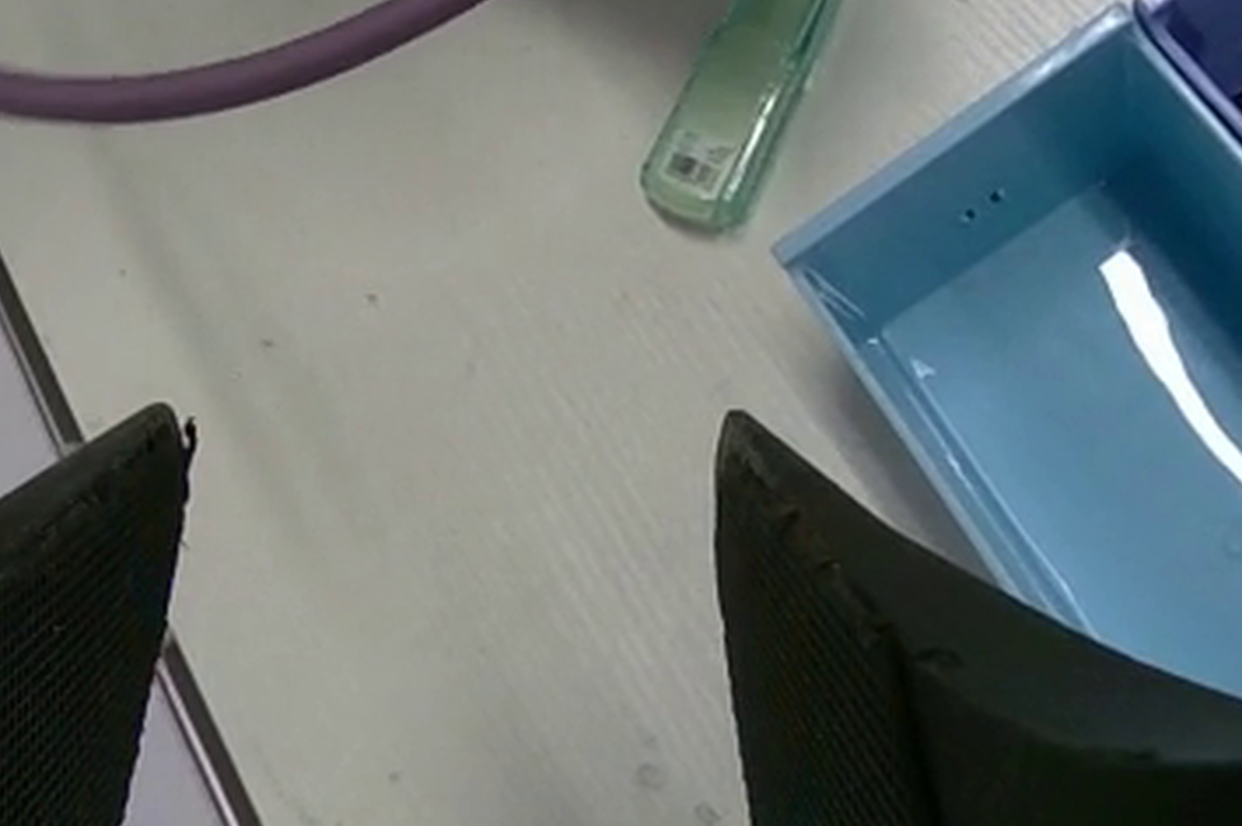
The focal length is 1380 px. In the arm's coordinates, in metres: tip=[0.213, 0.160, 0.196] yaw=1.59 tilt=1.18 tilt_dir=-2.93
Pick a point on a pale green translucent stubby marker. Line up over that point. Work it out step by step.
Pale green translucent stubby marker: at (708, 162)
Spot straight below the gripper: (815, 549)
Gap right in the picture ≈ -0.018 m
Gap up in the picture ≈ 0.090 m
Picture right, in the arm's axes = (cos(yaw), sin(yaw)) = (cos(1.59), sin(1.59)) = (-0.019, 1.000)
Picture up, in the arm's axes = (-sin(yaw), cos(yaw)) = (-1.000, -0.019)
Move = gap right · picture right + gap up · picture up = -0.018 · (-0.019, 1.000) + 0.090 · (-1.000, -0.019) = (-0.090, -0.020) m
Goal = tip + move = (0.213, 0.160) + (-0.090, -0.020) = (0.123, 0.140) m
Distance to move = √((-0.090)² + (-0.020)²) = 0.092 m
Lined up before the move (within 0.02 m)? 0.092 ≥ 0.02, so no
